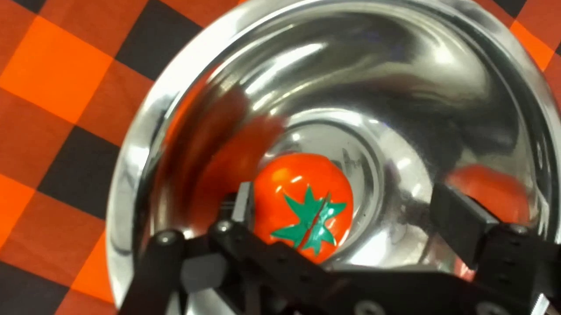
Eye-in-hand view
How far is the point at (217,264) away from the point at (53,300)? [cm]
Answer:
12.7 cm
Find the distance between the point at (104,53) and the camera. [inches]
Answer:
6.7 in
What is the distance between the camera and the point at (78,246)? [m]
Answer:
0.177 m
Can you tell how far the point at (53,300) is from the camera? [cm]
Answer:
17.7 cm
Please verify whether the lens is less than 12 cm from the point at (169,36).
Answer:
no
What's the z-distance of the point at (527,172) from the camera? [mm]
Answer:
162 mm
